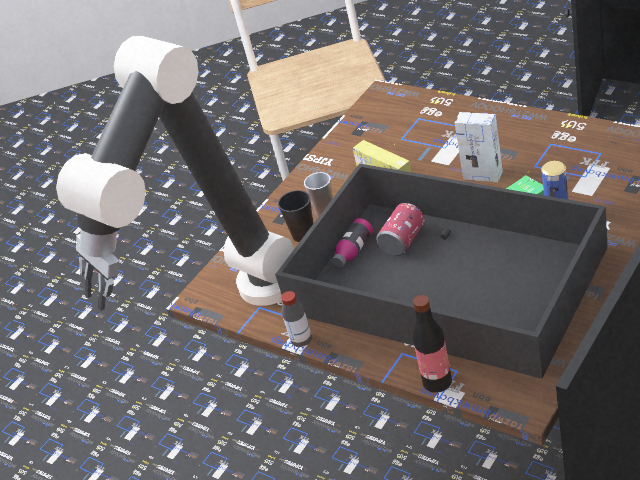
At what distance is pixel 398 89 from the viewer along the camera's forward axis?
3.06 meters

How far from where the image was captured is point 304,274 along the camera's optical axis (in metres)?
2.49

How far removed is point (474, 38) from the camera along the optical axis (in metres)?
4.63

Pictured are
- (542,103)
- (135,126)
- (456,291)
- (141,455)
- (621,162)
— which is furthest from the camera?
(542,103)

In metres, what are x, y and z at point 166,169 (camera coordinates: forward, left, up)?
(4.374, 0.608, 0.279)

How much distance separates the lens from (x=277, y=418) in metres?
3.28

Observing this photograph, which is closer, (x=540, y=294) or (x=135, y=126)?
(x=135, y=126)

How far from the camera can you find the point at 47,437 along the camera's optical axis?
3.42 metres

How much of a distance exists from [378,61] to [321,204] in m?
2.11

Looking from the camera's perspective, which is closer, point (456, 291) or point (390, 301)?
point (390, 301)

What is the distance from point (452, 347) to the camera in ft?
7.42

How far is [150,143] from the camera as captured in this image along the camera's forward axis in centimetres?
453.9

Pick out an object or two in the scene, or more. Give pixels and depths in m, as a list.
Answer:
- can (400, 229): 2.501 m
- cup (296, 213): 2.578 m

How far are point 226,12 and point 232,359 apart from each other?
2.03m

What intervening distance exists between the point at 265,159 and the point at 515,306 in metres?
2.09

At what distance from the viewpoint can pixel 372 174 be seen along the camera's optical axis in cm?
262.4

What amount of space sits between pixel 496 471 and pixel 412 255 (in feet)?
2.58

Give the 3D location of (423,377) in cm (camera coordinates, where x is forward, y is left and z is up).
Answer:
(220.1, -20.6, -27.4)
